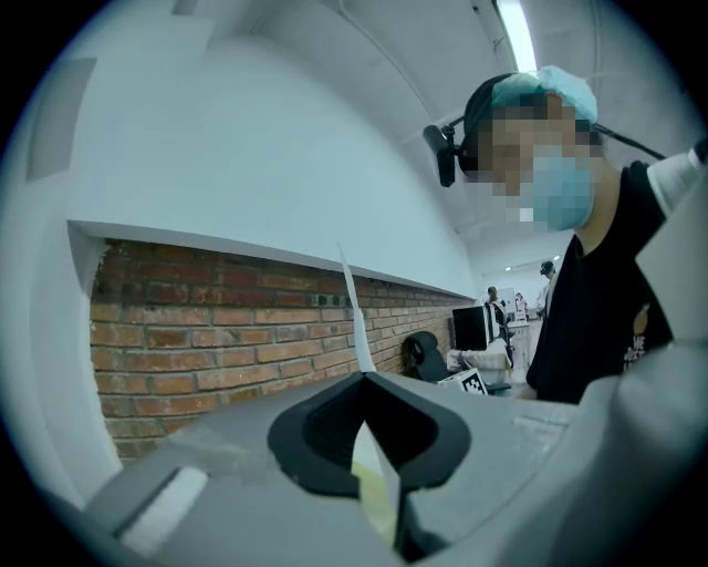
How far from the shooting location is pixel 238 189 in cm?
32.7

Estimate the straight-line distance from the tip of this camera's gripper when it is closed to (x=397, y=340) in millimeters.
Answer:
917

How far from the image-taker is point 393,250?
82.5 centimetres

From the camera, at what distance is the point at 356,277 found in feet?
2.627

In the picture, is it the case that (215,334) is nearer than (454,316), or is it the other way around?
(215,334)

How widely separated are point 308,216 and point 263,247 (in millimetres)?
174

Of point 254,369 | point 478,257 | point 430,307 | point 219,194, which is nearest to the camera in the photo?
point 219,194

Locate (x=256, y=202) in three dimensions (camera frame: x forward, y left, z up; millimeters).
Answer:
(360, 258, 216)

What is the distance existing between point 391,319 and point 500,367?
4.142 feet

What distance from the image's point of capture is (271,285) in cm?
50.3

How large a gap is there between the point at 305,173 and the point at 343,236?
0.258 meters

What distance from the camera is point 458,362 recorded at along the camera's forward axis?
4.693ft

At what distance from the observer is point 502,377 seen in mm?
1127

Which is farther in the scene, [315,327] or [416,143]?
[416,143]

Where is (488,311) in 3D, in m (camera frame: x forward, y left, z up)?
(1.686, -1.556, -0.297)

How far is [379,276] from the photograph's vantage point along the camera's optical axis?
2.554ft

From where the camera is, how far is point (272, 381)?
0.439 m

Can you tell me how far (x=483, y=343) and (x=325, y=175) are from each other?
1929 millimetres

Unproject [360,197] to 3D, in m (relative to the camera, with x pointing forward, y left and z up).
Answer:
(0.700, -0.010, 0.402)

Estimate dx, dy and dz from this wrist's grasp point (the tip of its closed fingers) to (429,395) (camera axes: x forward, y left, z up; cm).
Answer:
(-4.2, -2.6, 0.1)

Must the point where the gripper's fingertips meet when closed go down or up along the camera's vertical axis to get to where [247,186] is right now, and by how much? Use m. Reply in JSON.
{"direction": "up", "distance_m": 0.310}

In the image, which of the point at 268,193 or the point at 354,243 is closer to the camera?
the point at 268,193

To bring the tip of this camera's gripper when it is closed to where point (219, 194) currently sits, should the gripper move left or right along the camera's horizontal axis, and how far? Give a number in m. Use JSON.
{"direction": "left", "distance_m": 0.328}

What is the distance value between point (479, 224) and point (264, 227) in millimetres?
3947

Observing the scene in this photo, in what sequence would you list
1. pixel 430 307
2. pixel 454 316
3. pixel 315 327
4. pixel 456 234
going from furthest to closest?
pixel 456 234, pixel 454 316, pixel 430 307, pixel 315 327

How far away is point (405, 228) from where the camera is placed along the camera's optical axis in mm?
1004

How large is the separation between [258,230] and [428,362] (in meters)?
1.034
